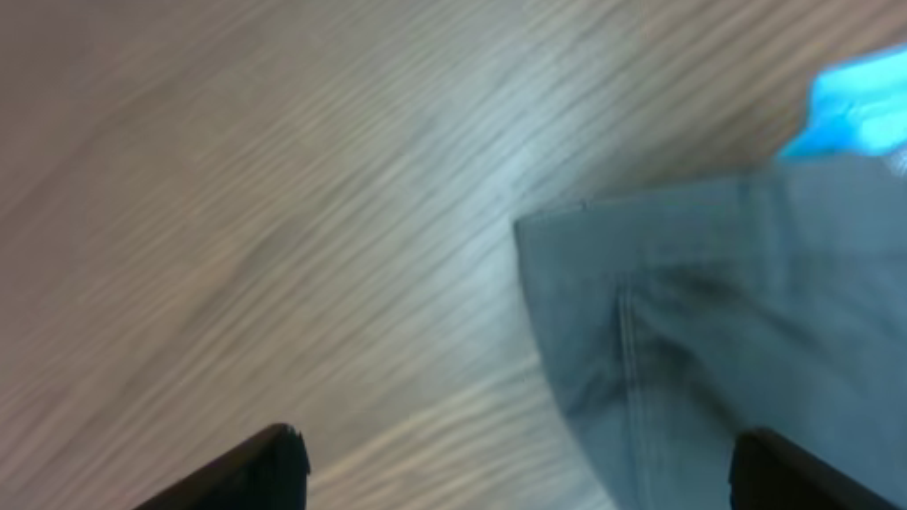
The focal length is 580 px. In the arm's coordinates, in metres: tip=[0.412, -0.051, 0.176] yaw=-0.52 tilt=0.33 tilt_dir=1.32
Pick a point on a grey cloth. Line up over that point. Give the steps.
Grey cloth: pixel (835, 300)
Going straight down, the gripper lands at: (554, 275)
Offset right in the picture ≈ 0.128 m
Offset up in the picture ≈ -0.008 m
Picture right, in the arm's axes = (cos(yaw), sin(yaw)) = (cos(-0.52), sin(-0.52)) = (0.868, -0.497)
Picture up, in the arm's axes = (-sin(yaw), cos(yaw)) = (0.497, 0.868)
Move = offset right * picture right + offset up * picture up = 0.128 * (0.868, -0.497) + (-0.008) * (0.497, 0.868) = (0.107, -0.071) m
Goal = tip + move = (0.412, -0.051) + (0.107, -0.071) = (0.519, -0.122) m
Distance to move = sqrt(0.107^2 + (-0.071)^2) = 0.128 m
Already lined up (within 0.02 m)? 0.128 >= 0.02, so no
